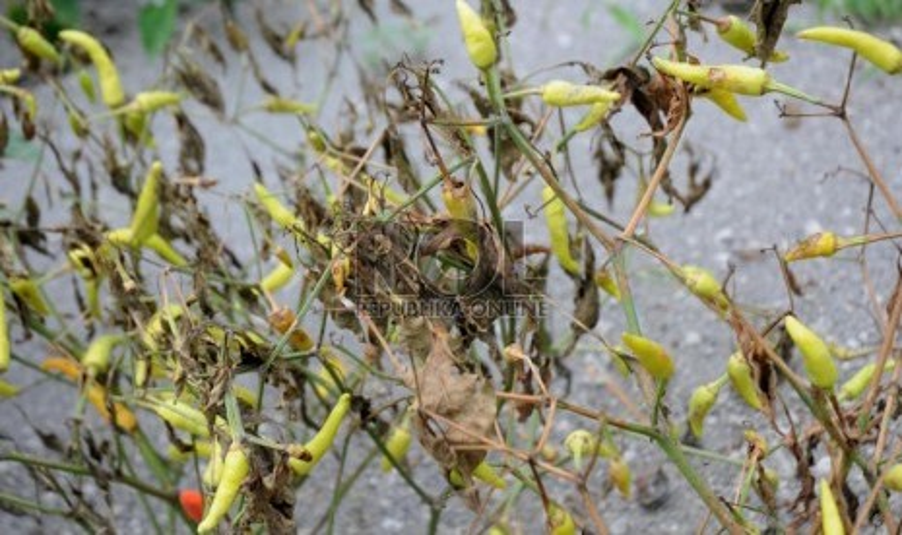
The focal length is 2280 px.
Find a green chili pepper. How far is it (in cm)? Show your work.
Location: (322, 437)
Edges: (297, 473), (350, 394)
Size in pixels = √((350 − 297)² + (473 − 394)²) = 95 px
True size ≈ 3.7 cm
Depth = focal length × true size ÷ size in pixels = 2280 × 3.7 ÷ 95 = 88.8 cm
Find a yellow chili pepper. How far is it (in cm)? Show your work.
Location: (718, 76)
Edges: (652, 62), (769, 84)
Size in pixels = √((769 − 652)² + (84 − 62)²) = 119 px
True size ≈ 4.3 cm
Depth = focal length × true size ÷ size in pixels = 2280 × 4.3 ÷ 119 = 82.4 cm
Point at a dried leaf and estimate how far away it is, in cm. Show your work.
Location: (452, 408)
Edges: (435, 328), (466, 473)
Size in pixels = √((466 − 435)² + (473 − 328)²) = 148 px
True size ≈ 5.1 cm
Depth = focal length × true size ÷ size in pixels = 2280 × 5.1 ÷ 148 = 78.6 cm
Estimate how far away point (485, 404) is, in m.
0.782
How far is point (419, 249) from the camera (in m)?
0.822
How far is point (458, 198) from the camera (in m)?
0.820
